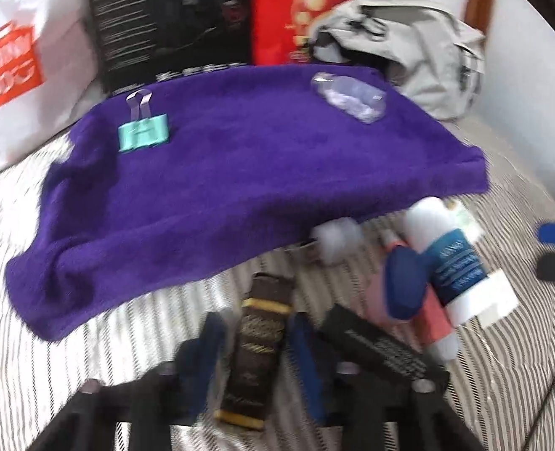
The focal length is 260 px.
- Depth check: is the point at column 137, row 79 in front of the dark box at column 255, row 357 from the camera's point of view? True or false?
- False
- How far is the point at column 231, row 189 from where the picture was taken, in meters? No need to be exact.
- Depth: 0.17 m.
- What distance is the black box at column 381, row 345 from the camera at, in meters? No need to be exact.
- 0.11 m, roughly.
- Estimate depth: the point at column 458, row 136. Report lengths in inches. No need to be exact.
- The depth is 11 in.
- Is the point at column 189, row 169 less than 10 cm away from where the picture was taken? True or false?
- False
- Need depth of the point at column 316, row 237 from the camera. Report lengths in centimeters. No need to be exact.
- The depth is 14 cm.
